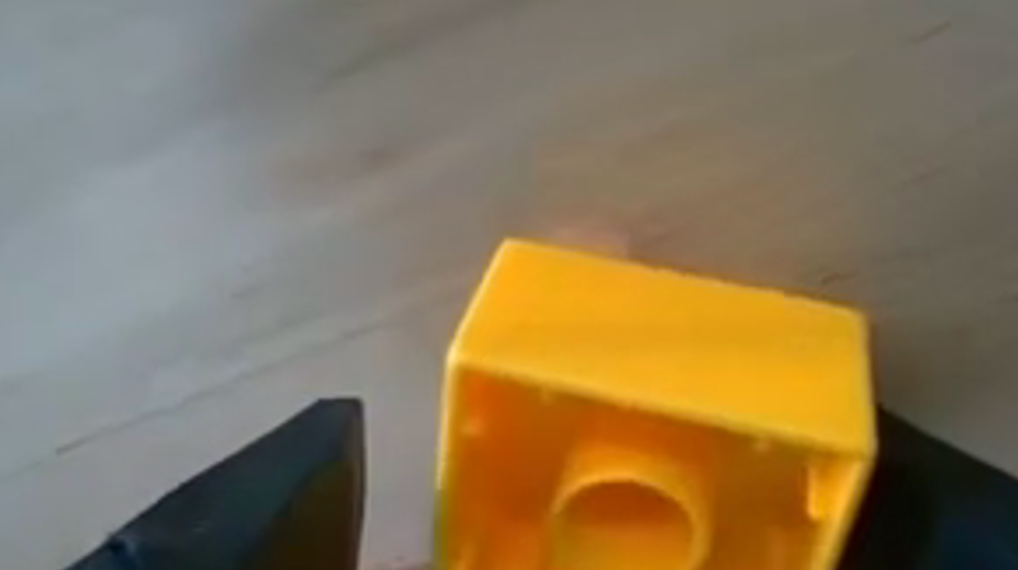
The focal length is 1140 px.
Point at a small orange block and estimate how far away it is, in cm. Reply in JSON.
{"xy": [655, 393], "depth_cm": 8.4}
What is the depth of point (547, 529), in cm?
9.1
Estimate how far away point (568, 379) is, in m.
0.084
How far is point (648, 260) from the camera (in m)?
0.101
